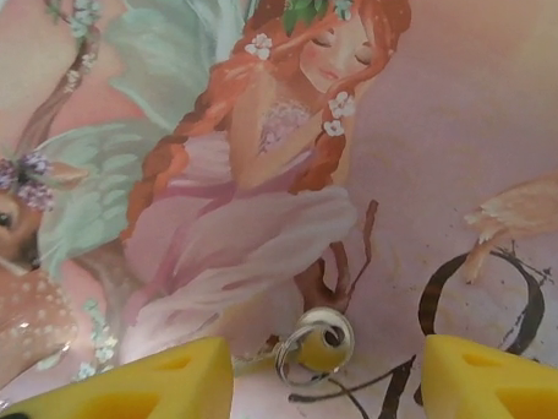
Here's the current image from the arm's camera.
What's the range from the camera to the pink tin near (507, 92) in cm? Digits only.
10.1
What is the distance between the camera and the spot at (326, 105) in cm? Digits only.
10.7
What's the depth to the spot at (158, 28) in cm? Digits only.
11.2
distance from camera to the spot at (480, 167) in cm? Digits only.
10.3
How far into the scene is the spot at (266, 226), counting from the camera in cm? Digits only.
11.2
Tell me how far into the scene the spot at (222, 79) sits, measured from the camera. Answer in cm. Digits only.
11.0
